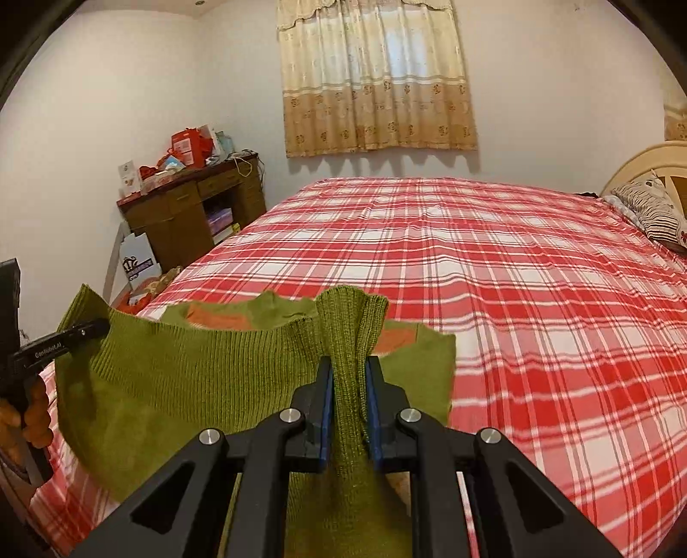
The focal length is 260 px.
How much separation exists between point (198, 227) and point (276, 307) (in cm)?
148.7

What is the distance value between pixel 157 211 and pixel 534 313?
1.765 m

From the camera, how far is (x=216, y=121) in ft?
5.999

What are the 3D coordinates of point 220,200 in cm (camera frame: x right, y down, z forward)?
(-99.3, -74.3, 180.5)

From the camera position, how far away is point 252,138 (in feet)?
6.214

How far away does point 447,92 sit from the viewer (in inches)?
53.05

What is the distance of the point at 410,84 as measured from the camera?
138.6 centimetres

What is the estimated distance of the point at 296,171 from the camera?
2.015 metres

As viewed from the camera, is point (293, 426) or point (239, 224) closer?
point (293, 426)

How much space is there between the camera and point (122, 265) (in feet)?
4.322

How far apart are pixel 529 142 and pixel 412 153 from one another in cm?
95.8

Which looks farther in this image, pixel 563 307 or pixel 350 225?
pixel 350 225

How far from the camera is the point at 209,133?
1667 mm

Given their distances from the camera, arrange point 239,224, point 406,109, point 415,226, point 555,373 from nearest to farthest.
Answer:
point 555,373 < point 415,226 < point 406,109 < point 239,224

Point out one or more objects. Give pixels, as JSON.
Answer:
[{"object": "hem", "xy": [206, 356]}]

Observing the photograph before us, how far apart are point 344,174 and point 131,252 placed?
67.32 inches

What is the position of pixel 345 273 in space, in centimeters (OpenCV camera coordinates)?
(-0.1, -3.5, 43.7)

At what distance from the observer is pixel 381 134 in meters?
1.640
